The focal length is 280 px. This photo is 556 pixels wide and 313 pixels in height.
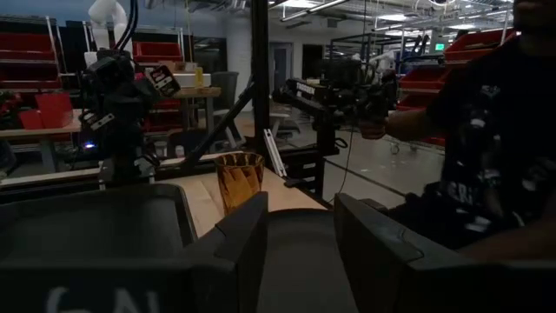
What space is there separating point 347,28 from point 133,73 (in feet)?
15.616

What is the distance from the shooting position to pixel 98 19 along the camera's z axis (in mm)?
1998

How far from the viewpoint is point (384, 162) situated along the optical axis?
9.656 ft

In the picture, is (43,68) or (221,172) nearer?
(221,172)

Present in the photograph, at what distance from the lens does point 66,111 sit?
6.640 feet

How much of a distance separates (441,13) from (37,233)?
506.0 cm

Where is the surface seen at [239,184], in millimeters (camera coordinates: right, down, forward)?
(-74, 46, 513)

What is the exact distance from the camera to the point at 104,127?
19.85 inches

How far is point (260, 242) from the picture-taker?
8.5cm

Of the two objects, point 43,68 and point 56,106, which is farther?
point 43,68

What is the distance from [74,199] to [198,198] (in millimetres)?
242

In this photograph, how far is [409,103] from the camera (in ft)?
9.115

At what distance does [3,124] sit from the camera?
1.960 meters

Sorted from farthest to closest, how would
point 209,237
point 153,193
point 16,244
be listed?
point 153,193 > point 16,244 > point 209,237

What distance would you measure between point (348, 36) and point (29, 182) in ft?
15.755

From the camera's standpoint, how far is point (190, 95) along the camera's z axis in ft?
7.012

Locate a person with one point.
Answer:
[495,130]

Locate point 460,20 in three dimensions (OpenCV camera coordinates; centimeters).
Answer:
(260.9, -200.4, 401.5)
